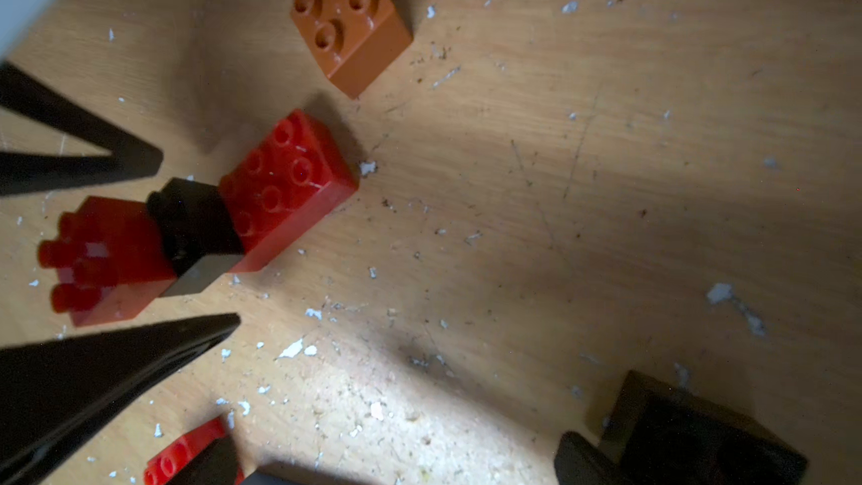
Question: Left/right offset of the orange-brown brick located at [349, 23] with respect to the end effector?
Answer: 1.4 cm to the left

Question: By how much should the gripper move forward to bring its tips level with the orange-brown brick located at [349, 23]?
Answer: Approx. 7.8 cm

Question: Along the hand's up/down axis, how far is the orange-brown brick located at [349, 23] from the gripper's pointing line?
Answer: 10.5 cm up

